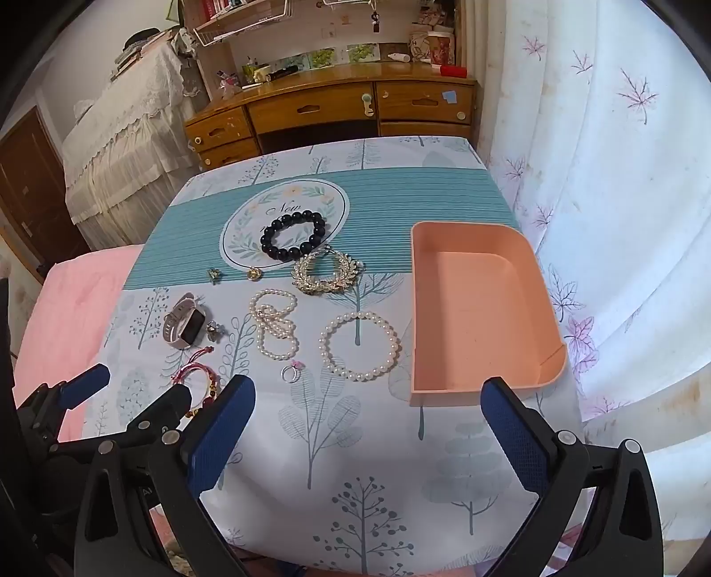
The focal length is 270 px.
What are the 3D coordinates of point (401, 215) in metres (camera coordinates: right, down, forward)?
(0.045, -0.118, 0.346)

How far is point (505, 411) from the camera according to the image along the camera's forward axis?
80 millimetres

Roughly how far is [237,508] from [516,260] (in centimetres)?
38.4

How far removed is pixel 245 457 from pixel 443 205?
1.258ft

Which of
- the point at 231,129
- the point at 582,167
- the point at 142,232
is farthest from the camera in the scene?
the point at 142,232

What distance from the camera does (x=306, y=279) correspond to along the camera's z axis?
11.39 inches

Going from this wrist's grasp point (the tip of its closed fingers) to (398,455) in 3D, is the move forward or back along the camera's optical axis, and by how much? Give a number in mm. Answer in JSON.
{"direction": "forward", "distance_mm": 68}

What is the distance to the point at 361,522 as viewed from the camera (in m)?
0.167

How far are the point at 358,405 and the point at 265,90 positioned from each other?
1.161m

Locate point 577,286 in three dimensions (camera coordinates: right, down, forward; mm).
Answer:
(338, -30, 342)

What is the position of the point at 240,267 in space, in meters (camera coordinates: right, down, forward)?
(-0.167, -0.049, 0.330)

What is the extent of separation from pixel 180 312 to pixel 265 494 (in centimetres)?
24.6

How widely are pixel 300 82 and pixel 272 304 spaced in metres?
0.990

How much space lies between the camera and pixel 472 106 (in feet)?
2.329

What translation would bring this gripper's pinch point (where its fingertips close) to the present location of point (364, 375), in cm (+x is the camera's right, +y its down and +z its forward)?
(-0.4, 2.7, 10.8)

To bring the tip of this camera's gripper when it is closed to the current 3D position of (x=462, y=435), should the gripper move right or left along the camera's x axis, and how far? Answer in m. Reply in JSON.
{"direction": "right", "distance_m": 0.078}

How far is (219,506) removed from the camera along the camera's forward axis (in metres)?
0.176

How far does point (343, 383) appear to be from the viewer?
0.236m

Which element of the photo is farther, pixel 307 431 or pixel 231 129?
pixel 231 129

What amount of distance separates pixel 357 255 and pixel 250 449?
0.784 feet

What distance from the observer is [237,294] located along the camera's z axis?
1.000ft

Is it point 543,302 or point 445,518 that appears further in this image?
point 543,302

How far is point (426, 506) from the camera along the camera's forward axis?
0.170 m

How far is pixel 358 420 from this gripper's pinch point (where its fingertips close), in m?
0.108

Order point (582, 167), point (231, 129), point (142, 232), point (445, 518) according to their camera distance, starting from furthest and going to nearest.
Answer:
1. point (142, 232)
2. point (231, 129)
3. point (582, 167)
4. point (445, 518)

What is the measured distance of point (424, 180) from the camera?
388mm

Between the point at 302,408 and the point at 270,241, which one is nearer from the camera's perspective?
the point at 302,408
